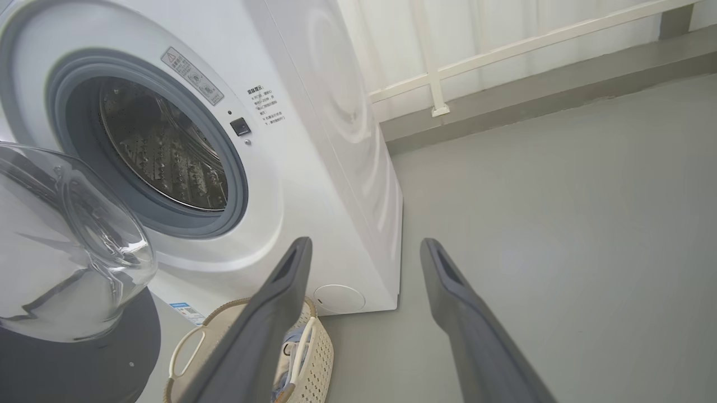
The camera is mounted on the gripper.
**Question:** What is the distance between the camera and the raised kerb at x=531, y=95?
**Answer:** About 40.7 in.

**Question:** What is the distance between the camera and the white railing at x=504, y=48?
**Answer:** About 42.0 in.

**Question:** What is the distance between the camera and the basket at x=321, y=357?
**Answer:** About 20.6 in.

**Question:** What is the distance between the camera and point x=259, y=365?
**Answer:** About 2.5 in.

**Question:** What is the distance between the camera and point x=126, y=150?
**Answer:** About 22.7 in.

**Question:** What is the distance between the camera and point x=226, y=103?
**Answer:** About 14.6 in.

